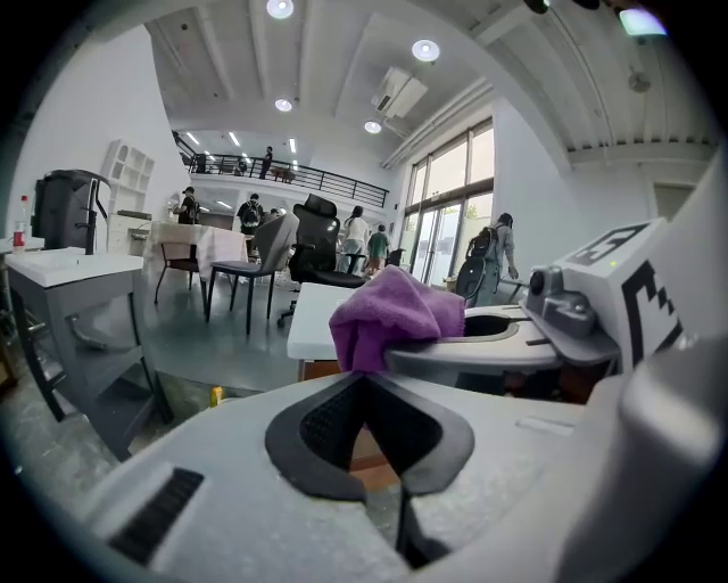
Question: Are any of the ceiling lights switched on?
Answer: Yes, several are lit.

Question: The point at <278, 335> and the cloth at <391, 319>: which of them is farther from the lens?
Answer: The point at <278, 335>.

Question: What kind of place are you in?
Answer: A large, white-walled indoor room with a high ceiling, tall windows and an upper level.

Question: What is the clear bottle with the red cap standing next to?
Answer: A black bag or backpack-like object

